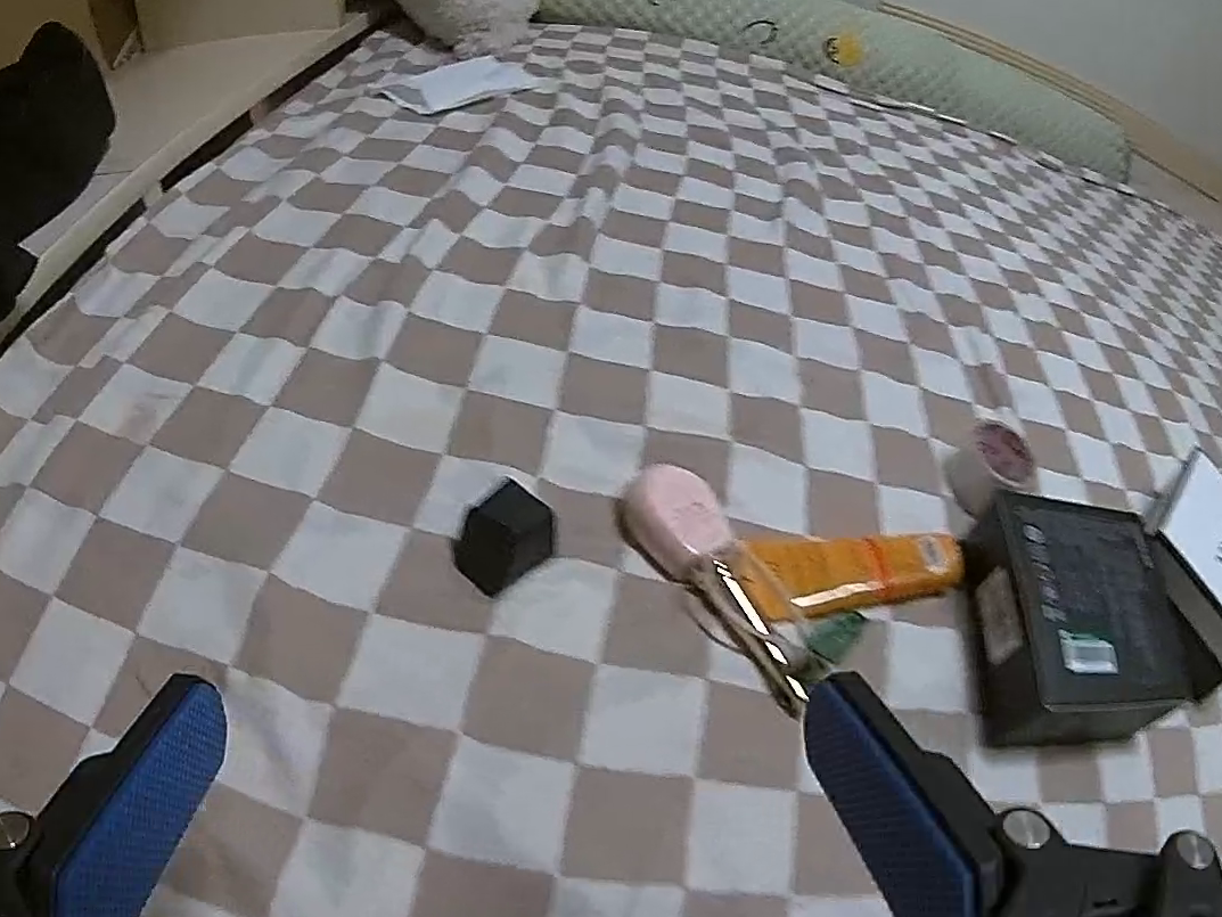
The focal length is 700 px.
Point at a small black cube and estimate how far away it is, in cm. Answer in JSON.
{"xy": [506, 534], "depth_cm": 23.6}
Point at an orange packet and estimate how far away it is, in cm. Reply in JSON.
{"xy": [859, 572], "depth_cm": 25.6}
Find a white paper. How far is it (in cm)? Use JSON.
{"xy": [460, 82], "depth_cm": 51.8}
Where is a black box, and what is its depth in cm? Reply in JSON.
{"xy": [1081, 617], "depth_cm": 20.5}
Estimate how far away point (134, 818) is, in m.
0.076
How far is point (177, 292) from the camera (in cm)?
32.1
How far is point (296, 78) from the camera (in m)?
0.537
